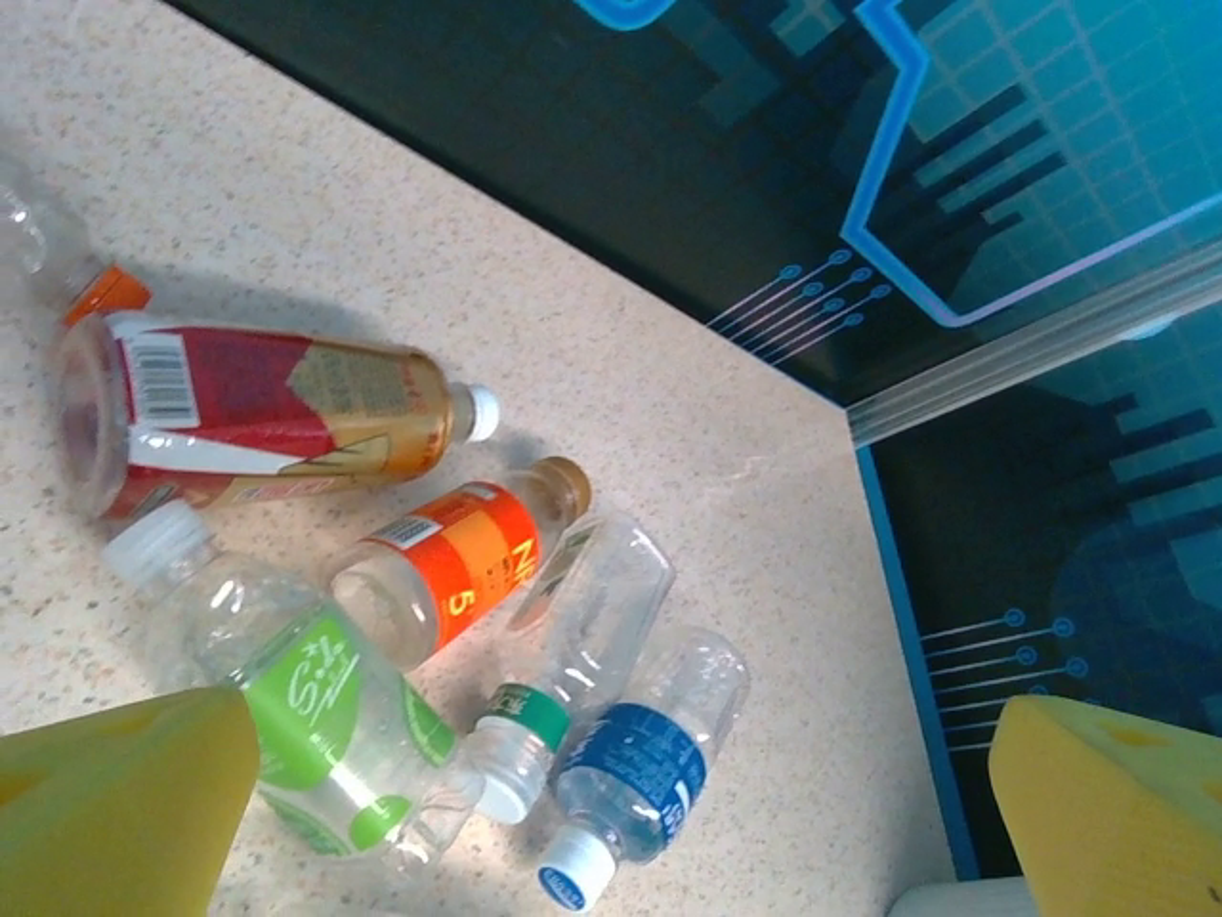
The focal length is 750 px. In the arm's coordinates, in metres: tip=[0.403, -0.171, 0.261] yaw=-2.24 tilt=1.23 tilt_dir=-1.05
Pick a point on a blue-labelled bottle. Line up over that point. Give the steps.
Blue-labelled bottle: at (631, 784)
Spot straight below the gripper: (75, 857)
Gap right in the image ≈ 0.198 m
Gap up in the image ≈ 0.043 m
Image right, in the arm's axes = (cos(yaw), sin(yaw)) = (cos(-2.24), sin(-2.24)) = (-0.620, -0.784)
Image up, in the arm's axes = (-sin(yaw), cos(yaw)) = (0.784, -0.620)
Move = gap right * image right + gap up * image up = 0.198 * (-0.620, -0.784) + 0.043 * (0.784, -0.620) = (-0.089, -0.182) m
New position = tip + move = (0.403, -0.171) + (-0.089, -0.182) = (0.314, -0.353) m
Length of the move = sqrt((-0.089)^2 + (-0.182)^2) = 0.203 m
Lined up to begin with (within 0.02 m)? 0.203 >= 0.02, so no
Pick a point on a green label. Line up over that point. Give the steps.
Green label: at (524, 705)
Spot straight below the gripper: (75, 857)
Gap right in the image ≈ 0.144 m
Gap up in the image ≈ 0.071 m
Image right, in the arm's axes = (cos(yaw), sin(yaw)) = (cos(-2.24), sin(-2.24)) = (-0.620, -0.784)
Image up, in the arm's axes = (-sin(yaw), cos(yaw)) = (0.784, -0.620)
Move = gap right * image right + gap up * image up = 0.144 * (-0.620, -0.784) + 0.071 * (0.784, -0.620) = (-0.034, -0.157) m
New position = tip + move = (0.403, -0.171) + (-0.034, -0.157) = (0.369, -0.328) m
Length of the move = sqrt((-0.034)^2 + (-0.157)^2) = 0.161 m
Lined up to begin with (within 0.02 m)? 0.161 >= 0.02, so no
